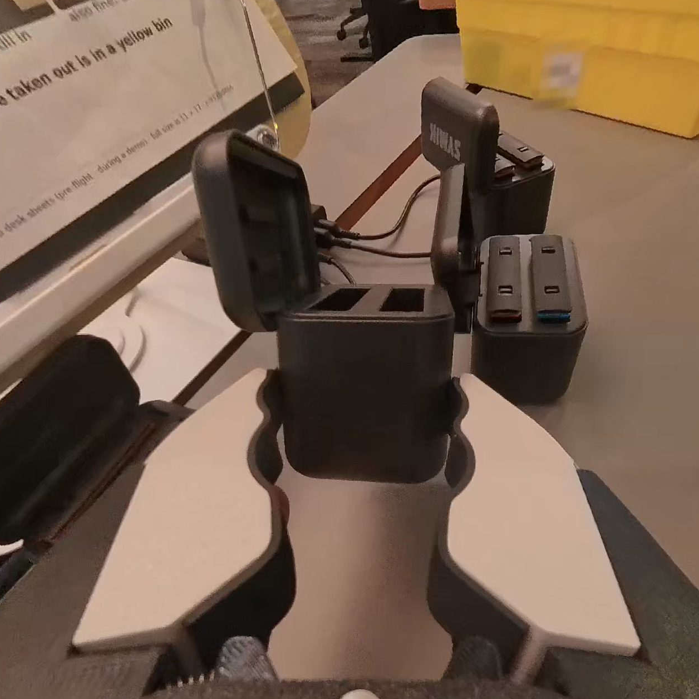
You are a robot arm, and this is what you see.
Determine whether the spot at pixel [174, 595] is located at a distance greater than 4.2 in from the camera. no
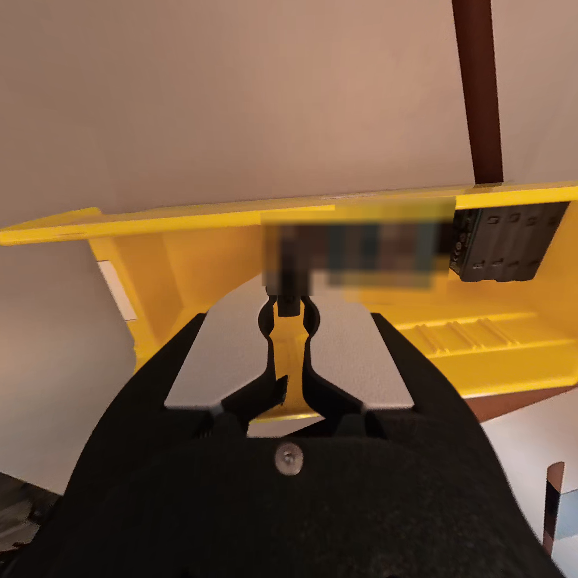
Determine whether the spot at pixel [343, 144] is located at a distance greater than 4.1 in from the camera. yes
